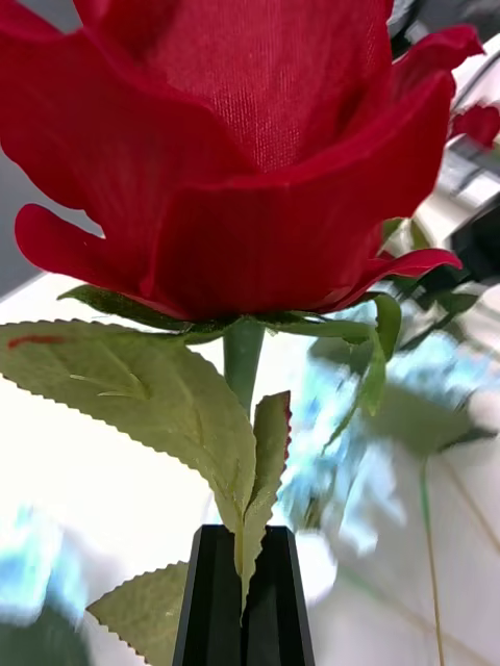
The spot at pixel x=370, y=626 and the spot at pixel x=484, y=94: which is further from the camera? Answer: the spot at pixel x=484, y=94
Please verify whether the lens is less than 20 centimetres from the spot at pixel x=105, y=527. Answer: no
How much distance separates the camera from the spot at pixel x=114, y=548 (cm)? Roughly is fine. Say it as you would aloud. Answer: thirty-three centimetres
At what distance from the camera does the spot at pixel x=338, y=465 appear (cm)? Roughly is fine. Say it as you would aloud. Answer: thirty-nine centimetres
